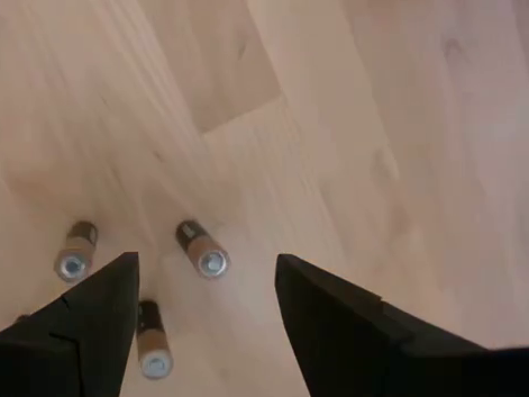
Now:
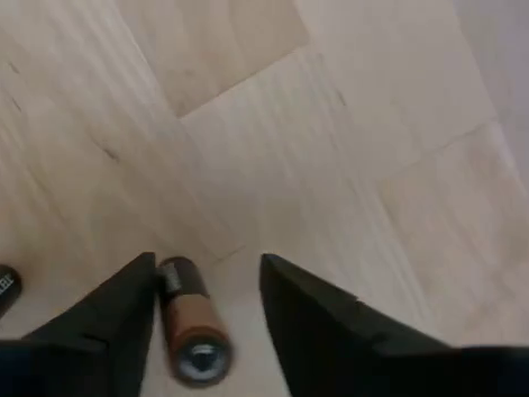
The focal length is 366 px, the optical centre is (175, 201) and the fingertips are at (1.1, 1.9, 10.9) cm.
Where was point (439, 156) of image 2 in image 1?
[355, 165]
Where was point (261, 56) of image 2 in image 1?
[252, 100]
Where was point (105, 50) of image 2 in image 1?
[160, 93]
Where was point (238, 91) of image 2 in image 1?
[238, 121]
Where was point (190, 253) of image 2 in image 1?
[202, 218]
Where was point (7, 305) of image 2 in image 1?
[93, 244]
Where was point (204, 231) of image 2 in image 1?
[211, 205]
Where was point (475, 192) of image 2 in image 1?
[376, 190]
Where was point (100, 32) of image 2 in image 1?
[158, 82]
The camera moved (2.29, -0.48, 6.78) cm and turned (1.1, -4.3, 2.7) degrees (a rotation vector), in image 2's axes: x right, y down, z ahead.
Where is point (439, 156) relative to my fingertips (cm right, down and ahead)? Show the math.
Same point in image 1: (355, 165)
Lens distortion: small
With the camera's turn undone = (355, 165) rotated by (-1.1, 4.3, -2.7) degrees = (388, 161)
Shift in x = 388 - 439 = -51 px
Pixels from centre = 388 - 175 = 213 px
Depth = (focal length * move right - pixels from centre * move ahead) / shift = (366 * 2.29 - 213 * 6.78) / (-51) = (838.14 - 1444.14) / (-51) = -606 / (-51) = 11.9 cm
Right of the camera = (x - centre x) * depth / focal length = (439 - 175) * 11.9 / 366 = 8.6 cm
Down from the camera = (y - centre y) * depth / focal length = (156 - 201) * 11.9 / 366 = -1.5 cm
Offset = (right, down, depth) - fingertips = (8.6, -1.5, 11.9) - (1.1, 1.9, 10.9) = (7.5, -3.4, 1.0) cm
Would the fingertips close on that exact spot? no
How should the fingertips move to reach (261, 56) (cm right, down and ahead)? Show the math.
Same point in image 1: (252, 100)
Lens distortion: small
With the camera's turn undone = (252, 100) rotated by (-1.1, 4.3, -2.7) degrees = (276, 102)
Shift in y = 102 - 56 = 46 px
Pixels from centre = 102 - 201 = -99 px
Depth = (focal length * move down - pixels from centre * move ahead) / shift = (366 * (-0.48) - (-99) * 6.78) / 46 = (-175.68 - (-671.22)) / 46 = 495.54 / 46 = 10.8 cm
Right of the camera = (x - centre x) * depth / focal length = (261 - 175) * 10.8 / 366 = 2.5 cm
Down from the camera = (y - centre y) * depth / focal length = (56 - 201) * 10.8 / 366 = -4.3 cm
Offset = (right, down, depth) - fingertips = (2.5, -4.3, 10.8) - (1.1, 1.9, 10.9) = (1.4, -6.2, -0.1) cm
Would the fingertips close on that exact spot? no
